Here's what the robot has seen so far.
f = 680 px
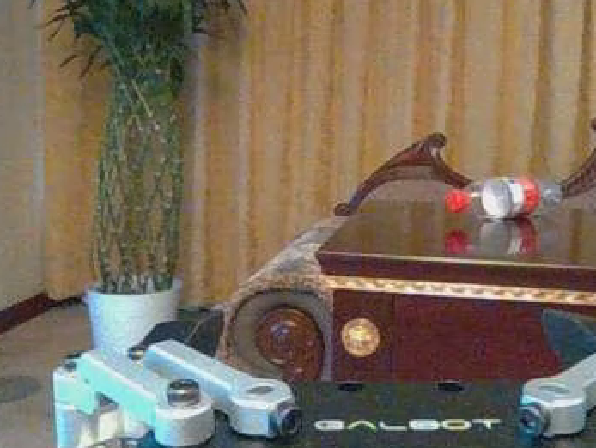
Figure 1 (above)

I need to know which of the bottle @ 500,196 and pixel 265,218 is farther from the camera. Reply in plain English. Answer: It's pixel 265,218.
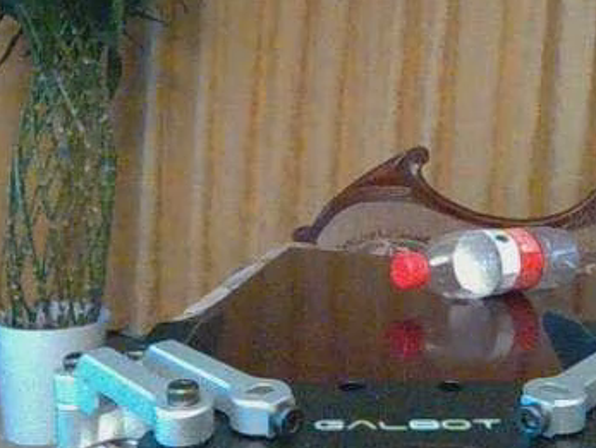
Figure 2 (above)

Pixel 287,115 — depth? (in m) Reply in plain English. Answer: 2.53 metres, roughly.
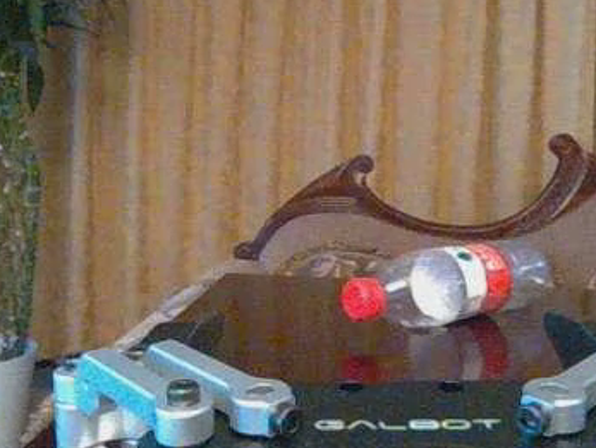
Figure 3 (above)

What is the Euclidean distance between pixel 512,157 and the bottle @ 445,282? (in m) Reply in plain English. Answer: Somewhere around 1.86 metres.
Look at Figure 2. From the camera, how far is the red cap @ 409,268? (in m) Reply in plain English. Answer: Close to 0.58 metres.
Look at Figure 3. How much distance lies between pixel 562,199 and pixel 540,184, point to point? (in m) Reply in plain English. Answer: Best guess: 0.46 metres.
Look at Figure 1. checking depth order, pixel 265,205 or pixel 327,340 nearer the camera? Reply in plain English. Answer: Pixel 327,340, it seems.
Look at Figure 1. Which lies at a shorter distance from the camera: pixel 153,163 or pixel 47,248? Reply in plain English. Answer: Pixel 153,163 is in front.
